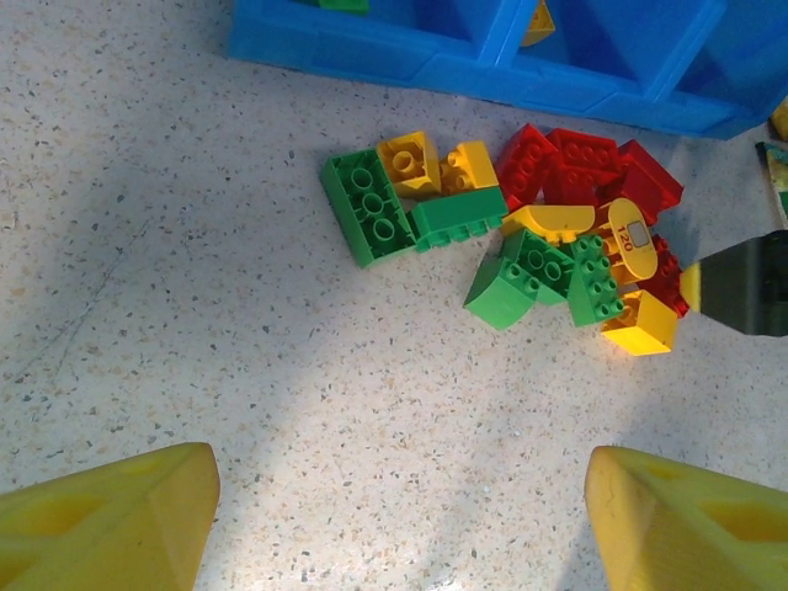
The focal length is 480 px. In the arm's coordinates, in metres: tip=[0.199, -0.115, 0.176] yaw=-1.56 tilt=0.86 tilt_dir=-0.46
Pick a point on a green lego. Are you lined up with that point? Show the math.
Green lego: pixel (365, 202)
Where the gripper would land if lowered vertically: (248, 442)
Offset right in the picture: about 0.052 m
Offset up in the picture: about 0.135 m
Picture right, in the arm's axes = (cos(yaw), sin(yaw)) = (cos(-1.56), sin(-1.56)) = (0.011, -1.000)
Picture up, in the arm's axes = (-sin(yaw), cos(yaw)) = (1.000, 0.011)
Move = offset right * picture right + offset up * picture up = 0.052 * (0.011, -1.000) + 0.135 * (1.000, 0.011) = (0.136, -0.051) m
New position = tip + move = (0.199, -0.115) + (0.136, -0.051) = (0.335, -0.166) m
Length of the move = sqrt(0.136^2 + (-0.051)^2) = 0.145 m
Lined up (within 0.02 m)? 0.145 >= 0.02, so no
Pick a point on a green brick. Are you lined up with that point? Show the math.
Green brick: pixel (595, 302)
Where the gripper would land if lowered vertically: (248, 442)
Offset right in the picture: about 0.227 m
Offset up in the picture: about 0.094 m
Picture right, in the arm's axes = (cos(yaw), sin(yaw)) = (cos(-1.56), sin(-1.56)) = (0.011, -1.000)
Picture up, in the arm's axes = (-sin(yaw), cos(yaw)) = (1.000, 0.011)
Move = offset right * picture right + offset up * picture up = 0.227 * (0.011, -1.000) + 0.094 * (1.000, 0.011) = (0.096, -0.226) m
New position = tip + move = (0.199, -0.115) + (0.096, -0.226) = (0.295, -0.341) m
Length of the move = sqrt(0.096^2 + (-0.226)^2) = 0.246 m
Lined up (within 0.02 m)? 0.246 >= 0.02, so no
